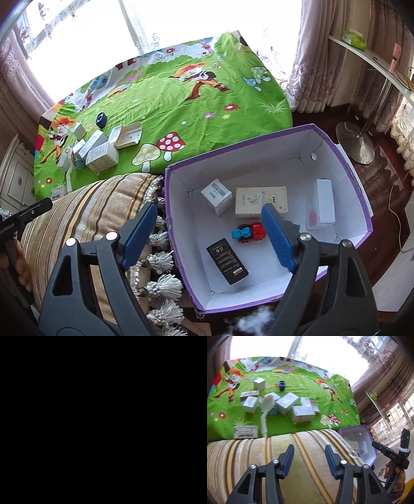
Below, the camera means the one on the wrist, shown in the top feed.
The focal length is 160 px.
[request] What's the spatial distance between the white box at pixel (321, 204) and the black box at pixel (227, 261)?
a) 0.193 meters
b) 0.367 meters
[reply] a
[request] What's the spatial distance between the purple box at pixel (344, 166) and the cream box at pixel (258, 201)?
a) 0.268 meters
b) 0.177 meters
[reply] b
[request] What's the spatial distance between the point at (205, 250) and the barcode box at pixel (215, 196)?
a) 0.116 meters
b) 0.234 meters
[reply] a
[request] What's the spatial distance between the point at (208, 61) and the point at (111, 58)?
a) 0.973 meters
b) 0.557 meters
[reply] b
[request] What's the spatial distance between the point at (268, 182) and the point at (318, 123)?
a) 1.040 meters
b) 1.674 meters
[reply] a
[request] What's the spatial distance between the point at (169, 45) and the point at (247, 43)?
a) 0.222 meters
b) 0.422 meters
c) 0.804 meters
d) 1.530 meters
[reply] b
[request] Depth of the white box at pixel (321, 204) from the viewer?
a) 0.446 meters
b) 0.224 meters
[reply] b
